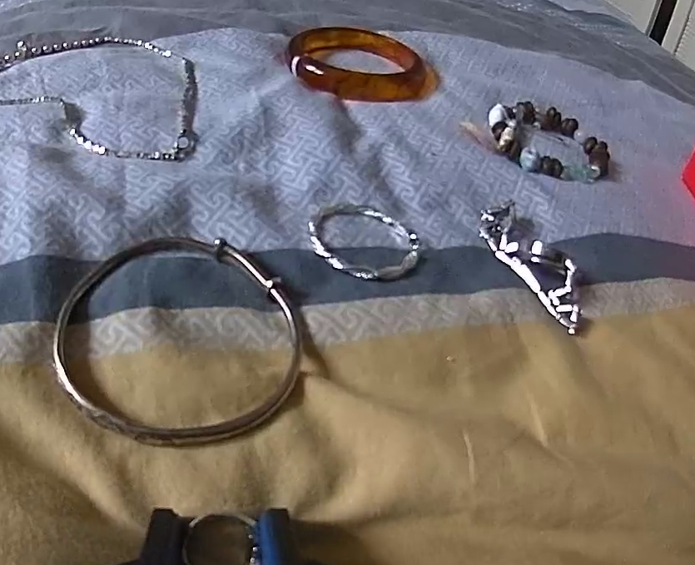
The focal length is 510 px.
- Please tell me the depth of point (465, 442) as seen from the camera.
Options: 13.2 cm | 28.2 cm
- 13.2 cm
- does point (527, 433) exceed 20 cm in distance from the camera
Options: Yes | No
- No
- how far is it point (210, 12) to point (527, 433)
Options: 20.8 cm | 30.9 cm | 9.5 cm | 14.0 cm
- 30.9 cm
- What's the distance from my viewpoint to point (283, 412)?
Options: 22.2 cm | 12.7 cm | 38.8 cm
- 12.7 cm
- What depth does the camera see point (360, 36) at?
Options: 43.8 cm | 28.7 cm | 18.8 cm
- 28.7 cm
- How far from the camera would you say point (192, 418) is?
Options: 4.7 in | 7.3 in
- 4.7 in
